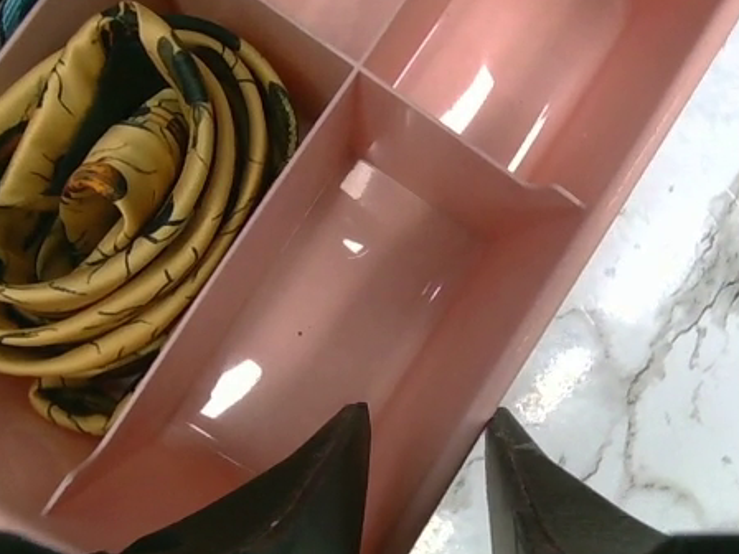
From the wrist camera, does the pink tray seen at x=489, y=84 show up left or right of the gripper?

I'm going with right.

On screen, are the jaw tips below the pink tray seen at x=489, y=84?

Yes.

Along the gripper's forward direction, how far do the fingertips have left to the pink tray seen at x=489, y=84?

Estimated 12.3 centimetres.

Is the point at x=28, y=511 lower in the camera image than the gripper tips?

Yes.

